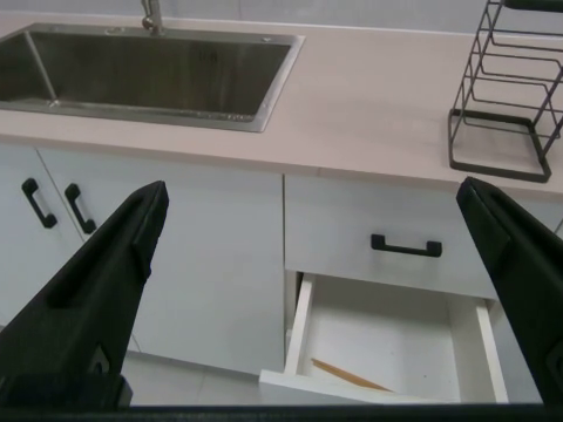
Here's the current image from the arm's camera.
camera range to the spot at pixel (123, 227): 10.6 centimetres
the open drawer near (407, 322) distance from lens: 76.4 centimetres
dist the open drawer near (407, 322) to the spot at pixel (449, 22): 68.3 centimetres
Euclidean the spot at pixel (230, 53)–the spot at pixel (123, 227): 83.2 centimetres
